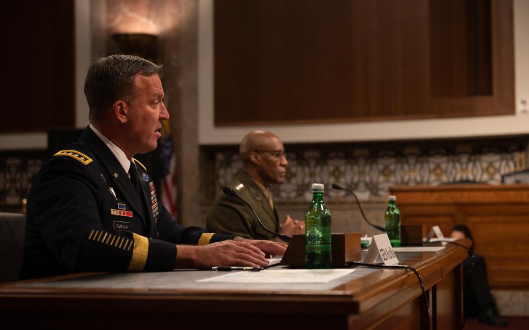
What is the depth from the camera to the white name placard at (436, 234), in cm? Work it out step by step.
Edges: (426, 237), (444, 237)
True size across the view ≈ 9.2 cm
Size in the image = 444 - 426 = 18 px
Focal length ≈ 1250 px
Depth = focal length × true size / size in the image = 1250 × 9.2 / 18 = 638.9 cm
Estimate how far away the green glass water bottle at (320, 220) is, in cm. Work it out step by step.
Edges: (316, 183), (319, 268)
True size across the view ≈ 22.8 cm
Size in the image = √((319 - 316)² + (268 - 183)²) = 85 px
Depth = focal length × true size / size in the image = 1250 × 22.8 / 85 = 335.3 cm
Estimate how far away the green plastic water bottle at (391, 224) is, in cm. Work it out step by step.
Edges: (391, 195), (393, 247)
True size across the view ≈ 24.1 cm
Size in the image = √((393 - 391)² + (247 - 195)²) = 52 px
Depth = focal length × true size / size in the image = 1250 × 24.1 / 52 = 579.3 cm
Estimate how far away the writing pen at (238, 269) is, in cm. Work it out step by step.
Edges: (211, 268), (264, 269)
True size across the view ≈ 14.0 cm
Size in the image = √((264 - 211)² + (269 - 268)²) = 53 px
Depth = focal length × true size / size in the image = 1250 × 14.0 / 53 = 330.2 cm
